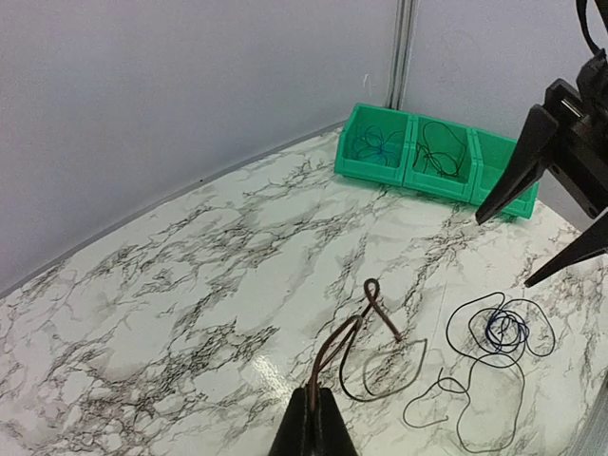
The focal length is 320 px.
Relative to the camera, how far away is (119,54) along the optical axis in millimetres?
359

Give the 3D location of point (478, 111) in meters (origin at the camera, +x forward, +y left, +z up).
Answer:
(0.630, -0.386, 0.281)

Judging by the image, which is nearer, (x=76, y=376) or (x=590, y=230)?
(x=590, y=230)

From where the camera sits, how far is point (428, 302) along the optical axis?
0.401 meters

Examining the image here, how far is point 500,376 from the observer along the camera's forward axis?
324 mm

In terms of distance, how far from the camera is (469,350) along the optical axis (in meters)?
0.352

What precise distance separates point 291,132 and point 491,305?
0.515m

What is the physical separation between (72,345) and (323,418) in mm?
454

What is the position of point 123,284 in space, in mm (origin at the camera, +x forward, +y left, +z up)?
(424, 282, -75)

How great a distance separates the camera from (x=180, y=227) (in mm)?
500

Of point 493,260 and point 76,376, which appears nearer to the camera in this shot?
point 76,376

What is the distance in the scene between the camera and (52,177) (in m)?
0.392

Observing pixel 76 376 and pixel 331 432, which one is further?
pixel 76 376

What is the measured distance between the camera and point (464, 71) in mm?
604

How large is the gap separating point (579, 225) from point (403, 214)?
1.297 feet

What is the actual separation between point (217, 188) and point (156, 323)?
27.1 centimetres

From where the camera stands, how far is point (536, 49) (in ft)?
1.446

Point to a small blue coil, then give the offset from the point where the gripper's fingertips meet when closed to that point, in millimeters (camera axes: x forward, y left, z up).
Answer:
(501, 328), offset (274, -256, -73)
